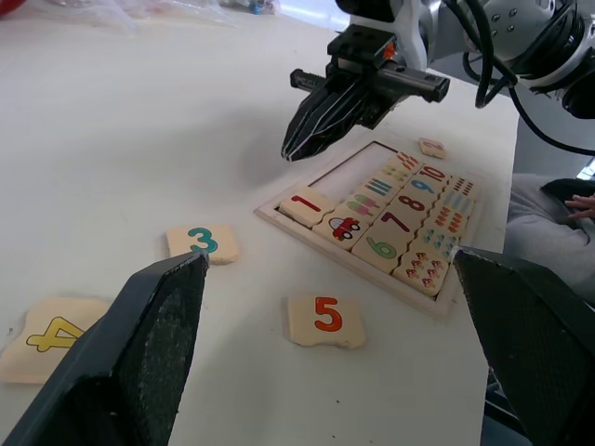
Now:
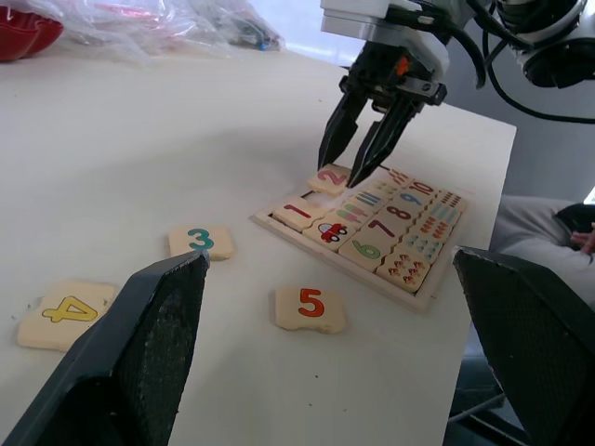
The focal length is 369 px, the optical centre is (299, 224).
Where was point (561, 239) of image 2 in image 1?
[556, 214]
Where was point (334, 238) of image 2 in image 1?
[346, 235]
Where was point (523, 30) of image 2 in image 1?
moved
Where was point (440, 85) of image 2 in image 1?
moved
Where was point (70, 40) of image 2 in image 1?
[44, 0]
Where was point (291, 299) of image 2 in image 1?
[306, 310]
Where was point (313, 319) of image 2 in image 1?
[331, 333]
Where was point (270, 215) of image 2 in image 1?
[276, 208]
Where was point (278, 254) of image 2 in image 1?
[287, 254]
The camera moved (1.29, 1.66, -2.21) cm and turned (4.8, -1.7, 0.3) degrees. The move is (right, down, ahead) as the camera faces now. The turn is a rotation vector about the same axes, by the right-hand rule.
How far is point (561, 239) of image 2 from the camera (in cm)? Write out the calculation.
In image 1: (556, 214)
Lens distortion: small
Corrected for the turn = (556, 214) rotated by (-4.8, 1.7, -0.3) degrees = (573, 244)
Parallax in x = 573 − 561 = 12 px
Pixels from centre = 573 − 299 = 274 px
Depth = (focal length × move right − pixels from centre × move ahead) / parallax = (369 × 1.29 − 274 × (-2.21)) / 12 = (476.01 − (-605.54)) / 12 = 1081.55 / 12 = 90.1 cm
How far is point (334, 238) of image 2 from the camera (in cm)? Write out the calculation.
In image 1: (346, 235)
Lens distortion: small
Corrected for the turn = (346, 235) rotated by (-4.8, 1.7, -0.3) degrees = (358, 266)
Parallax in y = 266 − 238 = 28 px
Pixels from centre = 266 − 224 = 42 px
Depth = (focal length × move down − pixels from centre × move ahead) / parallax = (369 × 1.66 − 42 × (-2.21)) / 28 = (612.54 − (-92.82)) / 28 = 705.36 / 28 = 25.2 cm
